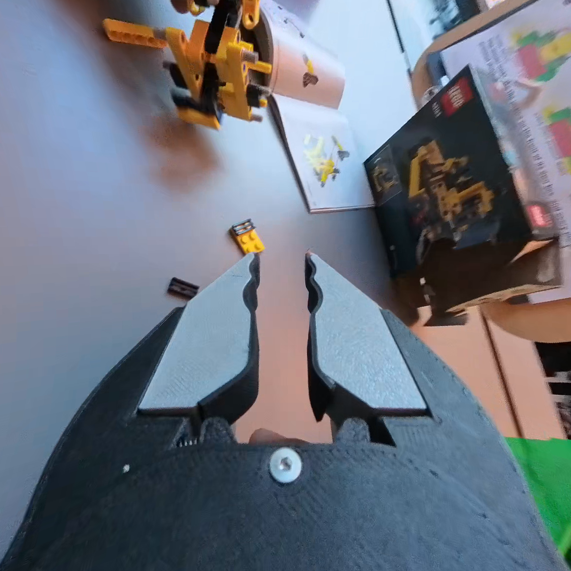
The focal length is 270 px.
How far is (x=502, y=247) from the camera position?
193mm

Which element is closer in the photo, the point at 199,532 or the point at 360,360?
the point at 199,532

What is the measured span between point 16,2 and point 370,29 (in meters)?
0.473

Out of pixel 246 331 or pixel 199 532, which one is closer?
pixel 199 532

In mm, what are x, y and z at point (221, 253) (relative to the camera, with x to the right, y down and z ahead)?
(-43, -22, 179)

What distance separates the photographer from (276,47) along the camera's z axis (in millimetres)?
227

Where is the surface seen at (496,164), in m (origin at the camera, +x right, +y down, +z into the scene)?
(0.151, -0.087, 0.192)

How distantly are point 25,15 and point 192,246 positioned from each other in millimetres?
155

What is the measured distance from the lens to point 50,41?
150mm

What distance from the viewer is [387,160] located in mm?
276

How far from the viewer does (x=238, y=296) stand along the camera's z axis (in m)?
0.100

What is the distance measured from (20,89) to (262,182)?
14.4cm

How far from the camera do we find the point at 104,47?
0.168 metres

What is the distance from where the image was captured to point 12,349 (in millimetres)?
113

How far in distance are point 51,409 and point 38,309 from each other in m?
0.044

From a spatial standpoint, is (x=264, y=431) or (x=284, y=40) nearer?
(x=264, y=431)

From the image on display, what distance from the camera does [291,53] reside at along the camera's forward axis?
238 mm

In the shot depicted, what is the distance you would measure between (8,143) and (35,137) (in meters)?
0.012

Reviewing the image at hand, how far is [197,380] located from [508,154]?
9.61 inches

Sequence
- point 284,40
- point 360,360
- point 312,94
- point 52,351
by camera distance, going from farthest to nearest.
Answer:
point 312,94
point 284,40
point 52,351
point 360,360

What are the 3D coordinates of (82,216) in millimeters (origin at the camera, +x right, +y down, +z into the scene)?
(-106, -36, 139)

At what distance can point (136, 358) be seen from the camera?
7.5 cm

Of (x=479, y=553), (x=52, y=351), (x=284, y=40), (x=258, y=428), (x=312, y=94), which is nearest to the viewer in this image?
(x=479, y=553)
